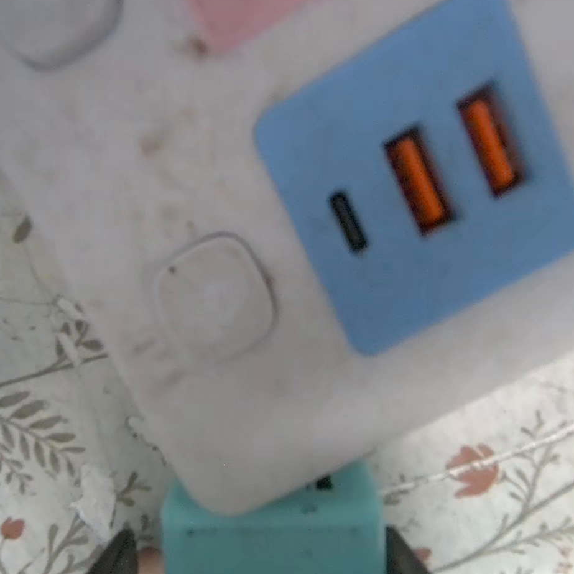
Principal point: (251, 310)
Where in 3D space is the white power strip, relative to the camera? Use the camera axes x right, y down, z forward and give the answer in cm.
(-1.7, -2.2, 5.5)
